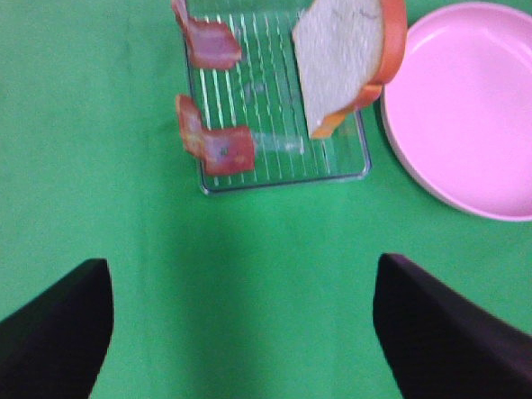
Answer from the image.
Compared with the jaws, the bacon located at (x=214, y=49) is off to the left.
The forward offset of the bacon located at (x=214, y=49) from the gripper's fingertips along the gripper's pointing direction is 32.2 cm.
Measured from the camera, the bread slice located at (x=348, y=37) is 32.7 cm away.
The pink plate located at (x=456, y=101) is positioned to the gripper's right.
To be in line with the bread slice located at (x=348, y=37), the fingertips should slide 8.2 cm right.
